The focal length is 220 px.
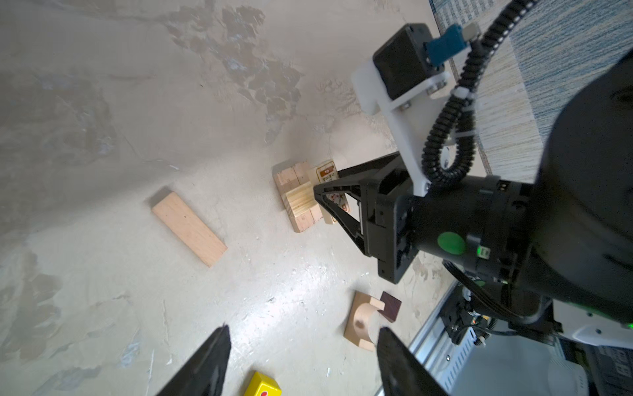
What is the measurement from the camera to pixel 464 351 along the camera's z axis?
0.43m

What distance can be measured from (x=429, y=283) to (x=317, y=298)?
0.24 metres

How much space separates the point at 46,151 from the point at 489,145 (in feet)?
2.70

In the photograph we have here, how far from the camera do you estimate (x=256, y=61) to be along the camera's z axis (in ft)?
0.94

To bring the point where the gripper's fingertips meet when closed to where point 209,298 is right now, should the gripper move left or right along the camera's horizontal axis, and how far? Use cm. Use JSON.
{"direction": "left", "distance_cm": 9.7}

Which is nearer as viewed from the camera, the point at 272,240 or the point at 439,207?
the point at 439,207

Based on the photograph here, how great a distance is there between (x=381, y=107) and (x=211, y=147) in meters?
0.19

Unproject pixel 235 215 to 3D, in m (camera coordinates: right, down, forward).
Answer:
(-0.078, 0.026, 0.252)

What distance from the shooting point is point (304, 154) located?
1.008 ft

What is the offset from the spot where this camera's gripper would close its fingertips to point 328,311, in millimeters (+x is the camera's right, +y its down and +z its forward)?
(33, 99, 202)

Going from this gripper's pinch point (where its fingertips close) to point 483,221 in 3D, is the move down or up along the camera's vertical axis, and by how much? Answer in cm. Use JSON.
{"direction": "up", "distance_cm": 3.5}

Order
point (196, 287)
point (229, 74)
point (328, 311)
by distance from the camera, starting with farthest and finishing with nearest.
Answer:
point (328, 311)
point (229, 74)
point (196, 287)

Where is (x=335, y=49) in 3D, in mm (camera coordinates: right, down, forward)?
(50, -214, 359)

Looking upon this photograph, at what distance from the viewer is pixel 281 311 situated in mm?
265

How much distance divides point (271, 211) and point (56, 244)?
7.38 inches

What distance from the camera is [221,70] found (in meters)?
0.26

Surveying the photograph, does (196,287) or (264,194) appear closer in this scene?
(196,287)

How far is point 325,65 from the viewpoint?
1.134ft

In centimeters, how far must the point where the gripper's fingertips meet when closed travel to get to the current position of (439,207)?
10.7

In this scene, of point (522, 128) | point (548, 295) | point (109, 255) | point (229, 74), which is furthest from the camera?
point (522, 128)

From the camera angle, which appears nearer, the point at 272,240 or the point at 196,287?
the point at 196,287

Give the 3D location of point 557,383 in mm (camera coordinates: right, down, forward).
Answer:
(699, 496, 613)

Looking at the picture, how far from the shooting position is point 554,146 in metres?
0.07

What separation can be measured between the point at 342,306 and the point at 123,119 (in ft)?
1.07

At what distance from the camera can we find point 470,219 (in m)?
0.13

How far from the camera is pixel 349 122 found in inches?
14.04

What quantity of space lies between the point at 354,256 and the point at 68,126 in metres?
0.34
